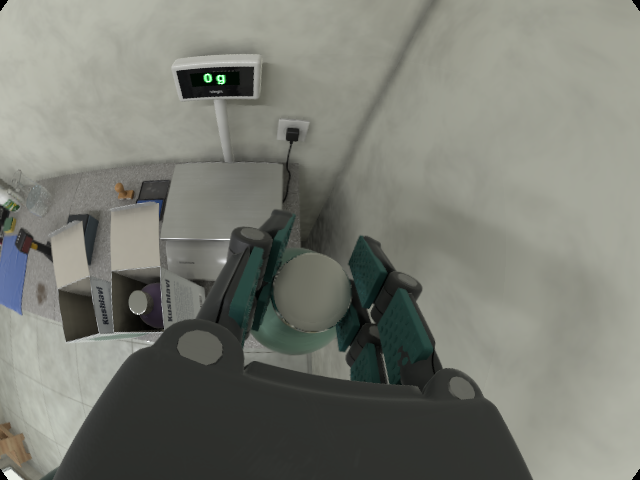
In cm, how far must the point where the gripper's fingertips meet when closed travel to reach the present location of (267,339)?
6.8

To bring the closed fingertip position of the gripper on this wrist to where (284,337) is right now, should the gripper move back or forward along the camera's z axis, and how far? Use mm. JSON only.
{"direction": "forward", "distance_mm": 22}

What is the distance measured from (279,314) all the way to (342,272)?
0.039 metres

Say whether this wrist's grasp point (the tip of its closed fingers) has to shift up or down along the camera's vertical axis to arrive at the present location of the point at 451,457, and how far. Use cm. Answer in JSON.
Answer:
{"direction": "down", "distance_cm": 1.6}

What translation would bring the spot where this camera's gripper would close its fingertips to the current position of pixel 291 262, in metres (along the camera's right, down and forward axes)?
(-0.011, -0.008, -0.009)

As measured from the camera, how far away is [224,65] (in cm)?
32.8

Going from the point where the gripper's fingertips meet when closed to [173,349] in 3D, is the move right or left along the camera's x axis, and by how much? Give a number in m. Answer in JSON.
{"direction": "left", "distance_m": 0.021}

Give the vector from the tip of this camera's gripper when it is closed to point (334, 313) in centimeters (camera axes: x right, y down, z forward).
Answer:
(1.0, 1.7, -1.3)

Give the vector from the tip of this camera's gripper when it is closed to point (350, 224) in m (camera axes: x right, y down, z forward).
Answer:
(0.099, -0.068, 0.616)

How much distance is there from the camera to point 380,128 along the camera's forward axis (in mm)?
523

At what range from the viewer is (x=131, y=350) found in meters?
1.111

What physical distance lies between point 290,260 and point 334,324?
3.9cm

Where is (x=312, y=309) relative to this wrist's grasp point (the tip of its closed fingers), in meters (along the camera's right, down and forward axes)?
(-0.001, 0.015, -0.015)

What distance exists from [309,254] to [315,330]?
1.52 inches

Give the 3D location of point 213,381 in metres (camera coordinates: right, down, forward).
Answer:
(-0.015, 0.020, 0.028)

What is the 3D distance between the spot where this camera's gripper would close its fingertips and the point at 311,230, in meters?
1.285

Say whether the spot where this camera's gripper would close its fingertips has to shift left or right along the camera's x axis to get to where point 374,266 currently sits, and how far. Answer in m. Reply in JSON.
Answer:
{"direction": "right", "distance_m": 0.027}

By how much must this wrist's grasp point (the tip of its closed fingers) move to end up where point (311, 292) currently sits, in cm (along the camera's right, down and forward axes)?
(-0.1, 0.7, -1.2)

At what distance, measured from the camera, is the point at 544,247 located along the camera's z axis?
0.161 m

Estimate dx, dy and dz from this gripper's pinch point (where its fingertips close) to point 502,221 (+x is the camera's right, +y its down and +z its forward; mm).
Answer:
(215, -41, 90)
